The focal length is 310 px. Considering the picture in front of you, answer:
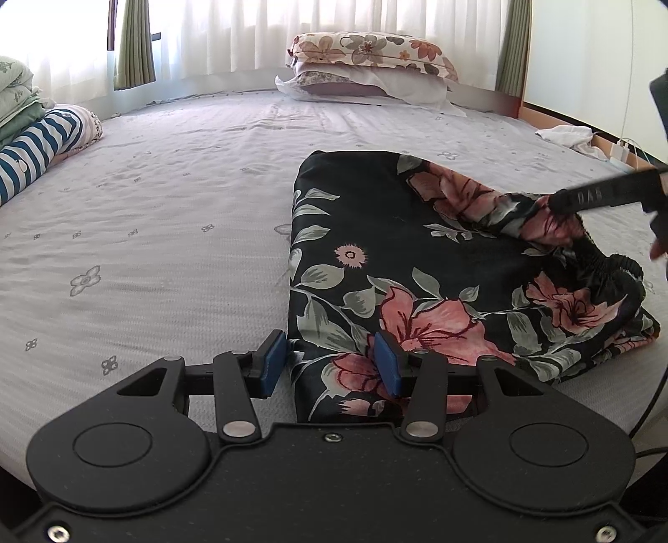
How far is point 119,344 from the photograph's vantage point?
0.504ft

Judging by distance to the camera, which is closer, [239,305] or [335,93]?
[239,305]

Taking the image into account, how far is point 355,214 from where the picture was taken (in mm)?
261

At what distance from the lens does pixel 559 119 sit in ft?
3.720

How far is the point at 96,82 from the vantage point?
3.365 ft

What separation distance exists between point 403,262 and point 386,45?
120.4cm

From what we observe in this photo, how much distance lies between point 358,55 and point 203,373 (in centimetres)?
129.2

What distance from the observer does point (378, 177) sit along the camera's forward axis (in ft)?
0.980

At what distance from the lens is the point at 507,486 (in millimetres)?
38

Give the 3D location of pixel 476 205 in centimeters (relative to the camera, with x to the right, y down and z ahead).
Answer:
(13.8, -5.3, 27.3)

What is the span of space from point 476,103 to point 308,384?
1.971m

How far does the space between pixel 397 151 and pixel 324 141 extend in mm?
135

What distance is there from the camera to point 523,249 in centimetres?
24.1

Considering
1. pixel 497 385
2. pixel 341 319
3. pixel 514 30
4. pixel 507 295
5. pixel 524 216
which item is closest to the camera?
pixel 497 385

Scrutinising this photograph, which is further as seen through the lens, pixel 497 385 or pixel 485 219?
pixel 485 219

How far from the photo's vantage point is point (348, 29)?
1321 millimetres

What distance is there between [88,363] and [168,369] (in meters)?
0.115

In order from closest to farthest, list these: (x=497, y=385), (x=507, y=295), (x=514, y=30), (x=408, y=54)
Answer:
(x=497, y=385)
(x=507, y=295)
(x=408, y=54)
(x=514, y=30)

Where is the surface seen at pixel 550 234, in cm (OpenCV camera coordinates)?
(18.8, -2.3, 22.0)

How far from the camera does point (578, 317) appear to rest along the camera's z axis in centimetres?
16.8

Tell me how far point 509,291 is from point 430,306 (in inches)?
2.64

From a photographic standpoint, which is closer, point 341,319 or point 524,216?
point 341,319

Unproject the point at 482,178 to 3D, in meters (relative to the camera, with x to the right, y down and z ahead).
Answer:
(0.238, -0.131, 0.443)
